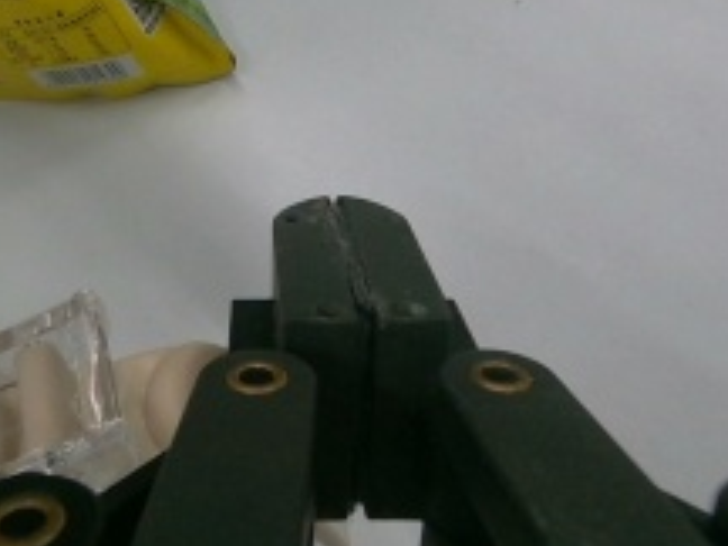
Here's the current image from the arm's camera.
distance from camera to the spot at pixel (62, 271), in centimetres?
approximately 19.8cm
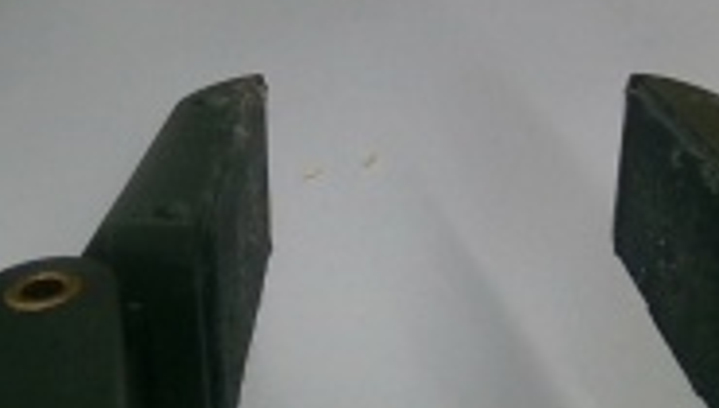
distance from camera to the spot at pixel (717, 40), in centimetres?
approximately 18.2cm
